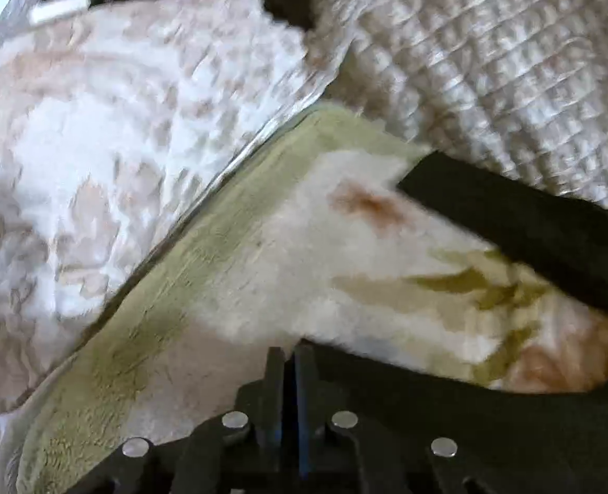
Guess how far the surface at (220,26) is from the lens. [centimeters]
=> 21.3 cm
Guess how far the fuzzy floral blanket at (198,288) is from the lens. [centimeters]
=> 16.1 cm
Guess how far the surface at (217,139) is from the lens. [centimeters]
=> 22.0 cm
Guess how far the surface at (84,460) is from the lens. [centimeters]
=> 9.1 cm
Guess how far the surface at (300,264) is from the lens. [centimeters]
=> 18.3 cm
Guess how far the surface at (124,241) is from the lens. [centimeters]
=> 15.7 cm
